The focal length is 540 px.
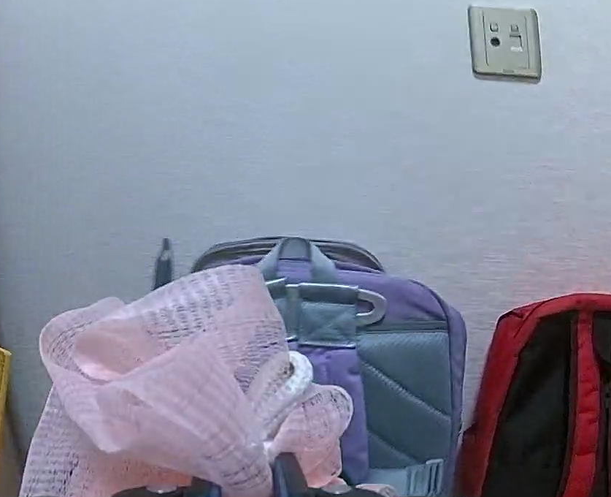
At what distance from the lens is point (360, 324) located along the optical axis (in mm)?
461

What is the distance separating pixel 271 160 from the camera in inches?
25.76

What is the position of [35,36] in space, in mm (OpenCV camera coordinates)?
(-362, -312, 655)

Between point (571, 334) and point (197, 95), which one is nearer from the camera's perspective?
point (571, 334)

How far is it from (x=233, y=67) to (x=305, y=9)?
113 millimetres

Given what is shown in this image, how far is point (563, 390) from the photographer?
1.872ft

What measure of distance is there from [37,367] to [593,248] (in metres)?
0.806

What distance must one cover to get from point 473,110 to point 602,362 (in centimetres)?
32.6

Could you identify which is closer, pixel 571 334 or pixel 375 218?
pixel 571 334

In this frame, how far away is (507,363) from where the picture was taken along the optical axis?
57.9 centimetres

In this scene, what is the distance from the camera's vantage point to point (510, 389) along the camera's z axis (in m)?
0.575

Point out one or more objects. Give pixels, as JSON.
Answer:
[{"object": "pink mesh bag", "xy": [189, 397]}]

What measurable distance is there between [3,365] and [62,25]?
61.5cm

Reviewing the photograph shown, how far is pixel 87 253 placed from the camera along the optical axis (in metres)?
0.706

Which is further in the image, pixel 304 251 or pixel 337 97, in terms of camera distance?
pixel 337 97

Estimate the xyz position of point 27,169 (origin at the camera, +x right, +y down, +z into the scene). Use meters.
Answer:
(-0.385, -0.123, 0.693)

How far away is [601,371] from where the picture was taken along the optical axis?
22.04 inches

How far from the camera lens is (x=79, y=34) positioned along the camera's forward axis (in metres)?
0.650
